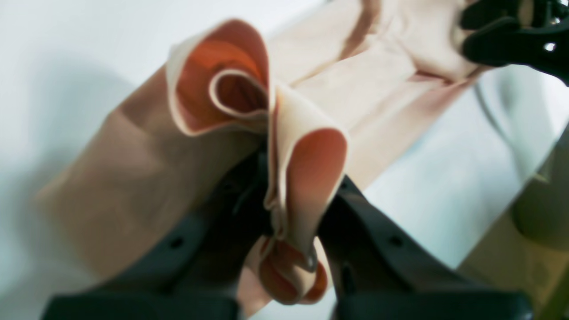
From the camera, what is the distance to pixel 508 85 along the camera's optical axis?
27.5 centimetres

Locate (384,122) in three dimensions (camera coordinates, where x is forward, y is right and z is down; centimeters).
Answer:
(22.1, 8.8, -3.7)

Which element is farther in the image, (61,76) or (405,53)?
(405,53)

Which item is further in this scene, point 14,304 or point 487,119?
point 487,119

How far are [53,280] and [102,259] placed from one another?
0.134 ft

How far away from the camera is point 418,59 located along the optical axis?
0.22 meters

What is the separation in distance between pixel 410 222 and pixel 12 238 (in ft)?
0.99

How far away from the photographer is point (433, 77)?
236 millimetres

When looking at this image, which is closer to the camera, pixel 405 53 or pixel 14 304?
pixel 14 304

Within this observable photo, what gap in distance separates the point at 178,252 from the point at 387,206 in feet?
0.67

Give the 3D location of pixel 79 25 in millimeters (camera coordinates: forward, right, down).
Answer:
(163, -145, -95)

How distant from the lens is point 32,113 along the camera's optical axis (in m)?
0.15

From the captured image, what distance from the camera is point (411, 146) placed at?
0.770 feet

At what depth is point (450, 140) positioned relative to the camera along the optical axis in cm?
25.0

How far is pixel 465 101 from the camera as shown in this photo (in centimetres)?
25.6

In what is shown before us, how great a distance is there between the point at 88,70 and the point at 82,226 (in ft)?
0.34

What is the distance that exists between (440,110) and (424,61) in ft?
0.17

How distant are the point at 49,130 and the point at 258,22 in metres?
0.17

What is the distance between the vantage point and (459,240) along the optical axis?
249mm

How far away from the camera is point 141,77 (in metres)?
0.17

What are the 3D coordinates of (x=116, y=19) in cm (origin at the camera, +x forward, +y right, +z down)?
(17.0, -12.3, -10.2)
